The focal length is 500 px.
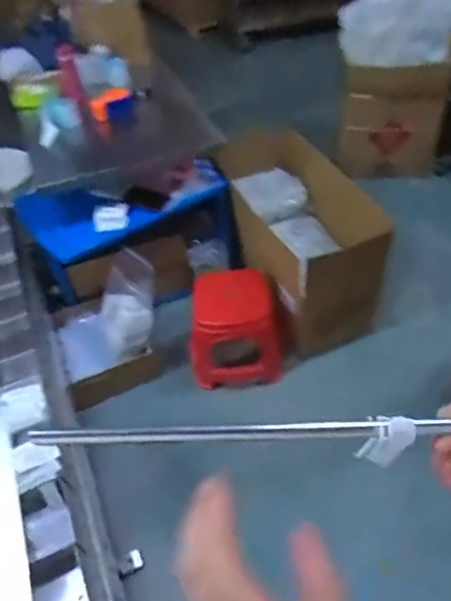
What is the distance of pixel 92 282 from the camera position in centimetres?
160.8

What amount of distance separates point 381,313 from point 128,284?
813 mm

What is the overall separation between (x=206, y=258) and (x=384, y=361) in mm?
709

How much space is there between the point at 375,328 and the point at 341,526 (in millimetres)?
1232

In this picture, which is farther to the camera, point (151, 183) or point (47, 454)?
point (151, 183)

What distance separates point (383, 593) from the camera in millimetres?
444

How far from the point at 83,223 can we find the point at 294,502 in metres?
1.310

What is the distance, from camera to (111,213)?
161.5 centimetres

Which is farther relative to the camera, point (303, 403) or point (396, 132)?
point (396, 132)

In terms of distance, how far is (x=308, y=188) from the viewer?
6.156 ft

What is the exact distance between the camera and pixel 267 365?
1.610m

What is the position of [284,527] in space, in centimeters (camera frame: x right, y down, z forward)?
(5.6, 21.3, 46.4)

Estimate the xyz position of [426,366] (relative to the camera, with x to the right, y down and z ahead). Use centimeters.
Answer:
(66.1, 21.8, 161.6)

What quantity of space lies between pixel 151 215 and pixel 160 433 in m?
1.507

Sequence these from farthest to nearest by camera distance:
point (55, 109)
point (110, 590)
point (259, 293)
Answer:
1. point (55, 109)
2. point (259, 293)
3. point (110, 590)

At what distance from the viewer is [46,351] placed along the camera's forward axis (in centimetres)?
146.1

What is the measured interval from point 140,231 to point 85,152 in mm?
389

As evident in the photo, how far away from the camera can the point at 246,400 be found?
1.647 metres

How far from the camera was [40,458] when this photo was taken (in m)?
1.117

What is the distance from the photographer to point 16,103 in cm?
181.6

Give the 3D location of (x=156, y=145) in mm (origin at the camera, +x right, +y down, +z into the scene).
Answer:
(-250, -565, 1827)

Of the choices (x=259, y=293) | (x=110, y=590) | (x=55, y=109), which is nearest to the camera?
(x=110, y=590)

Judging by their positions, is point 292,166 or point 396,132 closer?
point 292,166
